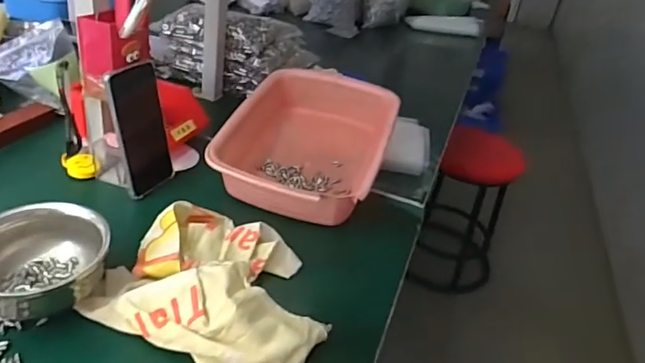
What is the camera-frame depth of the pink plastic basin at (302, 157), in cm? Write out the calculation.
Edges: (226, 120), (378, 173)
Physical span parallel to the image plane ≈ 23.3 cm
Span in the image = sqrt((378 - 226)^2 + (173 - 120)^2) = 161 px
Focal length ≈ 480 px
Depth = focal length * physical span / span in the image = 480 * 23.3 / 161 = 69.5 cm
